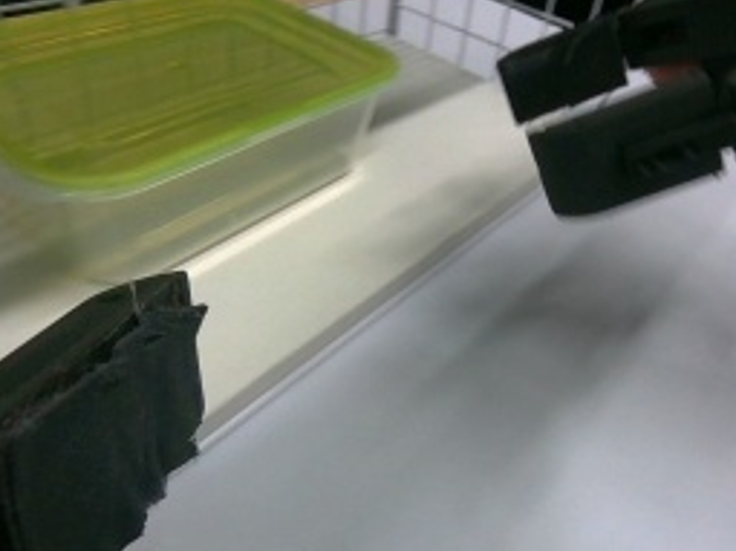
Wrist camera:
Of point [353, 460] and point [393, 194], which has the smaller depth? point [353, 460]
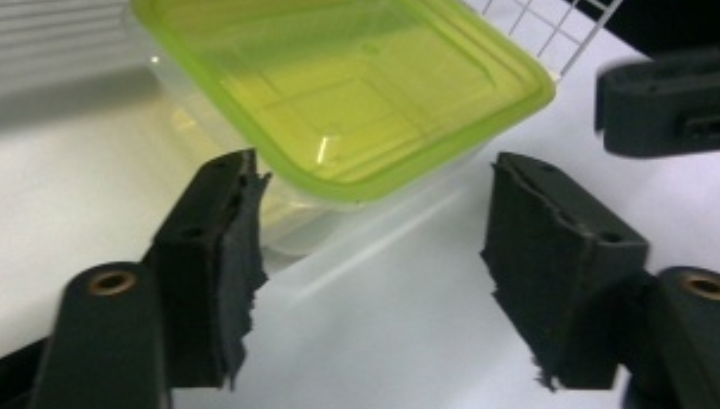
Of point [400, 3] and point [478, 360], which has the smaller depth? point [478, 360]
